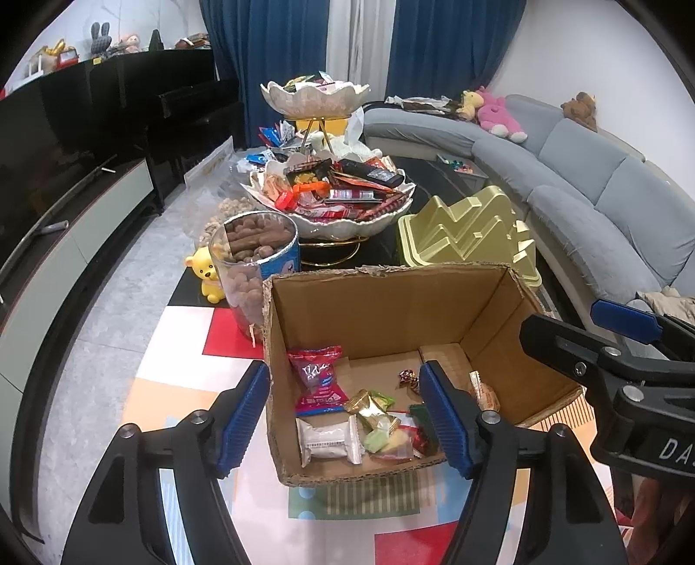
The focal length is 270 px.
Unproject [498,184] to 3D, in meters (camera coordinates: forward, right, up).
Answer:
(1.252, 0.882, 0.638)

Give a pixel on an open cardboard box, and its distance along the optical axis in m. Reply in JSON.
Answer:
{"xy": [391, 304], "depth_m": 0.243}

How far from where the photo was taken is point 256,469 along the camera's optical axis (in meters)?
0.23

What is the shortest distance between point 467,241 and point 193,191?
38.7cm

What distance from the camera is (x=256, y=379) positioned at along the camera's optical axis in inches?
4.11

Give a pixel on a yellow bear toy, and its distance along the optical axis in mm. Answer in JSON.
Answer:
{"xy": [208, 274], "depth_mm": 341}

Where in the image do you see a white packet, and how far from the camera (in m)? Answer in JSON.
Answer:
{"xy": [329, 443], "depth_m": 0.220}

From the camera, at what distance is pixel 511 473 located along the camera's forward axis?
0.166ft

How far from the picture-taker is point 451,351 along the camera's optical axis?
322mm

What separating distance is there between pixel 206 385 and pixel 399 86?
260.8 cm

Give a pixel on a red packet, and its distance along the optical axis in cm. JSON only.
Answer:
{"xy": [319, 382], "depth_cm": 25.7}

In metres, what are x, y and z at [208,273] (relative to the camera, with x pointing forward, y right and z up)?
(0.340, -0.191, 0.031)

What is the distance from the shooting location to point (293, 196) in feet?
1.21

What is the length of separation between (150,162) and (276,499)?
166.1cm

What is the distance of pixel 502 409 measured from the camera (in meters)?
0.25

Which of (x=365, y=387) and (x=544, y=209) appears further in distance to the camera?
(x=544, y=209)

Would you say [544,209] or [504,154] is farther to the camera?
[504,154]

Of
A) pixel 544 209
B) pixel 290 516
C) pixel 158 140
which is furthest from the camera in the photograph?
pixel 158 140

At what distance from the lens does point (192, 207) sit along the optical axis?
1.127ft

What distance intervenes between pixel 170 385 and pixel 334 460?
0.23 m

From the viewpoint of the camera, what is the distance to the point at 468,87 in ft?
5.70
